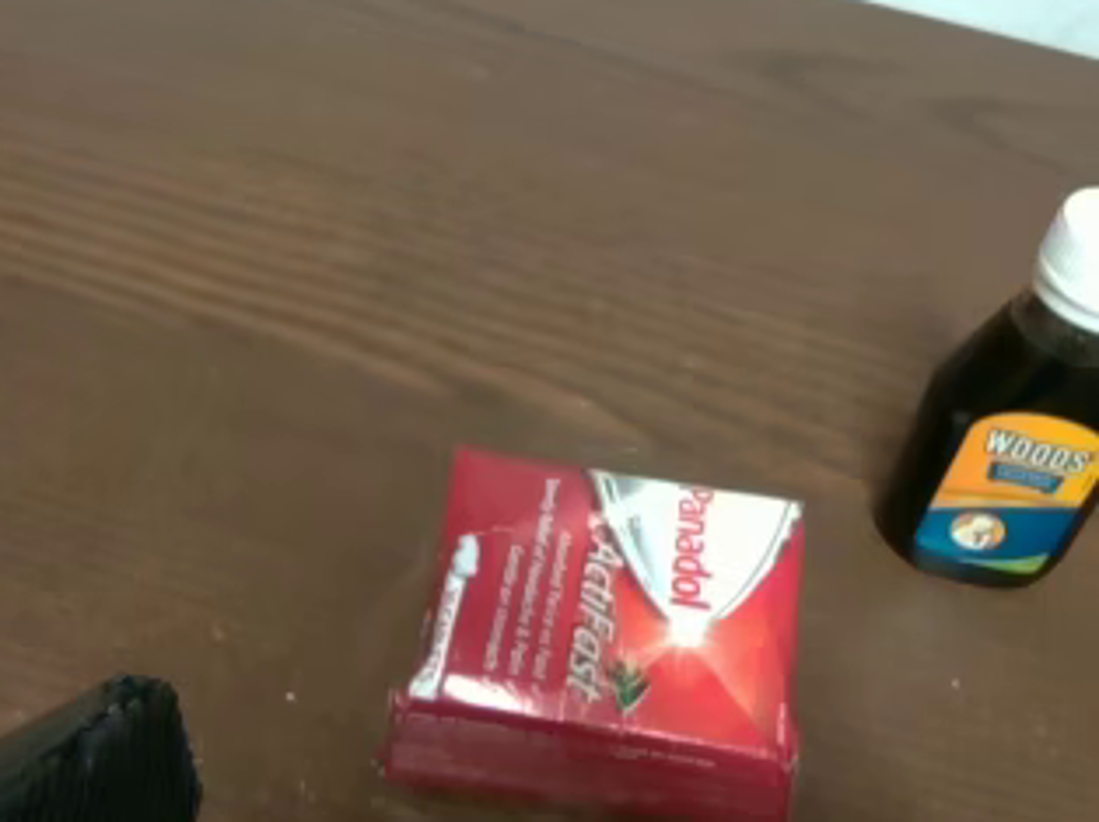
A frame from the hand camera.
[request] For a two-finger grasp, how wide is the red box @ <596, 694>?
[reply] 0.077 meters
